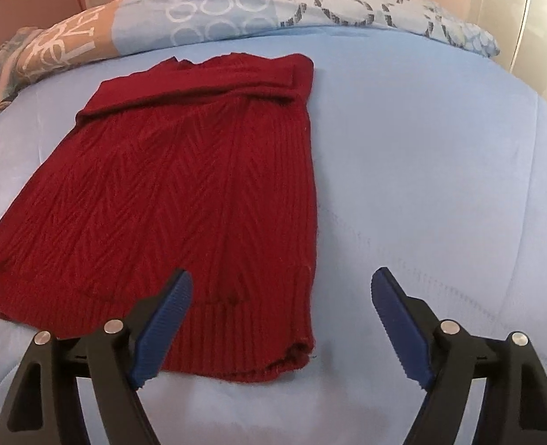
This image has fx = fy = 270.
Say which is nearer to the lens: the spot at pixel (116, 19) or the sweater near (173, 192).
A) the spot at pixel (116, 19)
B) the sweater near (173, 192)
B
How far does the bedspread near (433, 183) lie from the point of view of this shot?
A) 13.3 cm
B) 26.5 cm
B
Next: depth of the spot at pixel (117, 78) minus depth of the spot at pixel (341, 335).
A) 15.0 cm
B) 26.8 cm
B
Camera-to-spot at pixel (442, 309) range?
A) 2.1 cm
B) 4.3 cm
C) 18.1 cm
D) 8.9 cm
C
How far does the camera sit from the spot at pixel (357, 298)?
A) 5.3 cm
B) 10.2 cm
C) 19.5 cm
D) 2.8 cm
C
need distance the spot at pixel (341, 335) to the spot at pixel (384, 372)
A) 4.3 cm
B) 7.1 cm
A
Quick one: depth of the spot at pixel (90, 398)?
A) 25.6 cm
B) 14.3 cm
B
